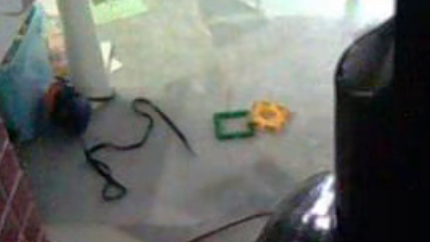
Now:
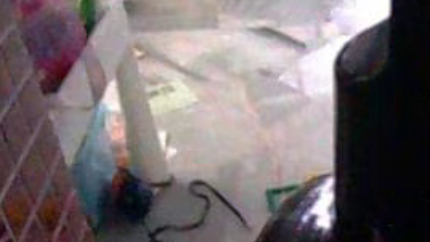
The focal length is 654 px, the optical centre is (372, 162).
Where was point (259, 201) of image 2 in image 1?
[205, 124]
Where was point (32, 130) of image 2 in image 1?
out of view
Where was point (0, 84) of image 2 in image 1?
out of view
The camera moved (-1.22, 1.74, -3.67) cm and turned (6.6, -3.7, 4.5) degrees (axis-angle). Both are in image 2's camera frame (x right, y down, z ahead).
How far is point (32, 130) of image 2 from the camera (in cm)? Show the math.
Same point in image 1: out of view, so can't triangulate
Estimated depth ≈ 63.4 cm
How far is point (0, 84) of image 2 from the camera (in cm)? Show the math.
Same point in image 1: out of view, so can't triangulate
Estimated depth ≈ 57.2 cm
